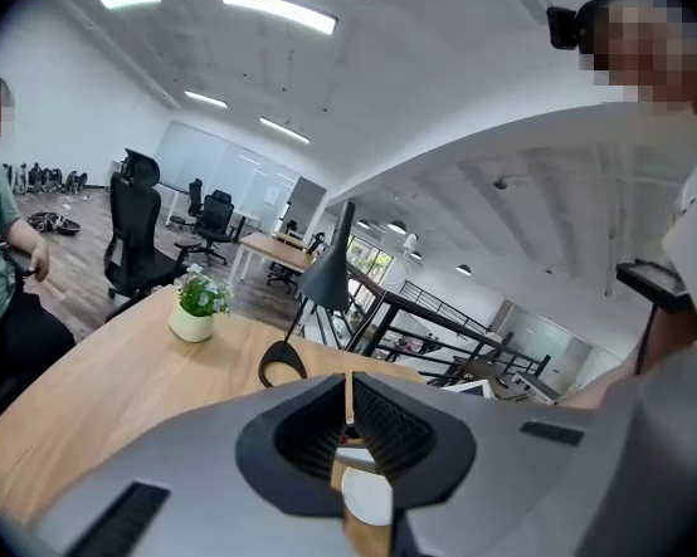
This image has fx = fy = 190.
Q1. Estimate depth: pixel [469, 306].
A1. Pixel [469, 306] sits about 5.60 m away.

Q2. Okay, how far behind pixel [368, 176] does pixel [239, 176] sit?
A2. Pixel [239, 176] is 1.39 m farther back.

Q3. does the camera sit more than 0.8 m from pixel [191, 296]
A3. nope

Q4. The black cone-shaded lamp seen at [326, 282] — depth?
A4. 0.42 m or so.

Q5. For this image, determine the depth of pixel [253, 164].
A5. It's about 4.07 m away.

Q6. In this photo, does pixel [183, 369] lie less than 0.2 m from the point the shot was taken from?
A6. nope

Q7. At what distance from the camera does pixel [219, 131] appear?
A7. Approximately 3.48 m.

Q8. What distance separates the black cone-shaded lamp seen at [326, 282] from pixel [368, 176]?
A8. That's roughly 2.72 m.

